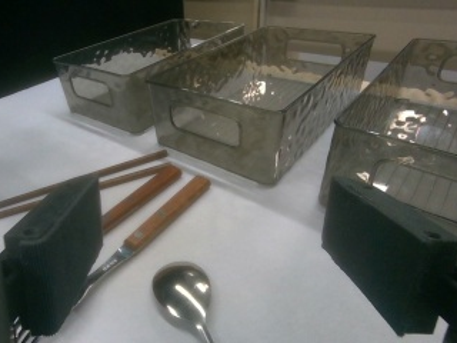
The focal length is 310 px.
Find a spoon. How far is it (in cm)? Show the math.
Position in the image: (182, 293)
Opposite edges: (159, 303), (209, 301)
Apparent size = √((209 - 159)² + (303 - 301)²) = 50 px
Real size ≈ 3.2 cm
Depth = focal length · real size / apparent size = 310 · 3.2 / 50 = 19.8 cm
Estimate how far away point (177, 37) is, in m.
0.595
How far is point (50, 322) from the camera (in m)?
0.071
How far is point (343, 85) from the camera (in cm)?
34.5
